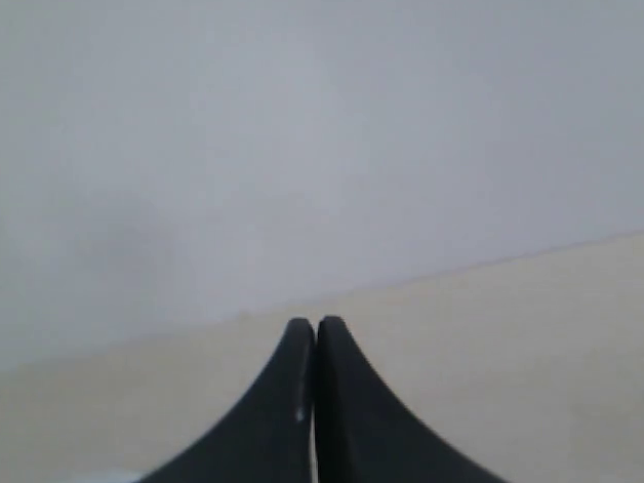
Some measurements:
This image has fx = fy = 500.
Depth reading at the spot at x=328, y=423?
[A] 5.4 cm [B] 9.8 cm
[B] 9.8 cm
How do the table at x=526, y=333 and the spot at x=146, y=121 compare, which is closer to the camera?
[A] the spot at x=146, y=121 [B] the table at x=526, y=333
[B] the table at x=526, y=333
Can you see whether the spot at x=127, y=11 or the spot at x=242, y=213 is farther from the camera?
[A] the spot at x=242, y=213 [B] the spot at x=127, y=11
[A] the spot at x=242, y=213
How far is the spot at x=387, y=52 located from the table at x=526, y=333?
[A] 34.2 cm [B] 15.9 cm
[A] 34.2 cm
From the camera's point of view, is the spot at x=406, y=431 or the spot at x=396, y=107 farther away?
[A] the spot at x=406, y=431 [B] the spot at x=396, y=107
[B] the spot at x=396, y=107
what is distance of the spot at x=387, y=52 to the camera
[A] 39.9 cm [B] 57.2 cm
[B] 57.2 cm
